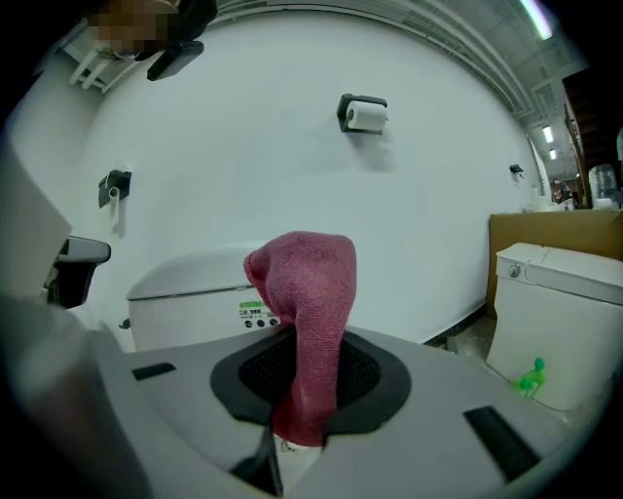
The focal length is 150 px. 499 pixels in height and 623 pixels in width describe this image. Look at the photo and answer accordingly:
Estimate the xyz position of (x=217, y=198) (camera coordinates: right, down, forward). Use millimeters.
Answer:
(-317, -171, 415)

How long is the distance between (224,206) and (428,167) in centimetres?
80.3

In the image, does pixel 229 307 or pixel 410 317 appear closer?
pixel 229 307

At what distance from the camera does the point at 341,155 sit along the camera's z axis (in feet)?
1.451

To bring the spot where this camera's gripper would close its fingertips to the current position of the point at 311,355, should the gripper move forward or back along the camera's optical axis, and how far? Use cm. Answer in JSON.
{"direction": "back", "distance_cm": 3.2}

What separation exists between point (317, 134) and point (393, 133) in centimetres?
31.5

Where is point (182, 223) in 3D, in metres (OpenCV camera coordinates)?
(-0.462, -0.094, 0.407)

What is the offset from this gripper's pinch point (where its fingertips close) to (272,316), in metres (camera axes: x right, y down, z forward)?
(-0.043, 0.024, 0.053)

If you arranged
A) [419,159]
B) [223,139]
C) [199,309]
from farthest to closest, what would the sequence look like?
[419,159] → [223,139] → [199,309]

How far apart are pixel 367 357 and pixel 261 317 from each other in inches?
5.34

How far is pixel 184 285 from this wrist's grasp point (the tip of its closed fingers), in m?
0.172

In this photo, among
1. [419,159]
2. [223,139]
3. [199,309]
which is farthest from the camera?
[419,159]

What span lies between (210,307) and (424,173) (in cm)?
77.0

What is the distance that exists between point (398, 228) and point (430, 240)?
17.1 cm

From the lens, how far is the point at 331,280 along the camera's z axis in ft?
0.274

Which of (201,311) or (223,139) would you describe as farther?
(223,139)

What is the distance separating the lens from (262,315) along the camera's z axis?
0.160m

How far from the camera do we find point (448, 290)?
0.527 meters

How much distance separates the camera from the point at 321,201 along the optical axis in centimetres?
44.8

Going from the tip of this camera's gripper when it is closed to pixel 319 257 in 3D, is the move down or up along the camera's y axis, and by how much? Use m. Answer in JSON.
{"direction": "up", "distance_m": 0.049}

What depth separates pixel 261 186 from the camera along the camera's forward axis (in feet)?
1.400

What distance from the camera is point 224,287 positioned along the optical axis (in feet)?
0.523

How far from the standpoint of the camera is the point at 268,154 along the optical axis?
1.379 feet

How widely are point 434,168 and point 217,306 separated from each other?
836mm

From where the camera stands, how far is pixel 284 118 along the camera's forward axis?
412 mm

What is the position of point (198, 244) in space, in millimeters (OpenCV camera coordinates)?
(-392, -22, 418)

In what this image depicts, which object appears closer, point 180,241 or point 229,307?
point 229,307
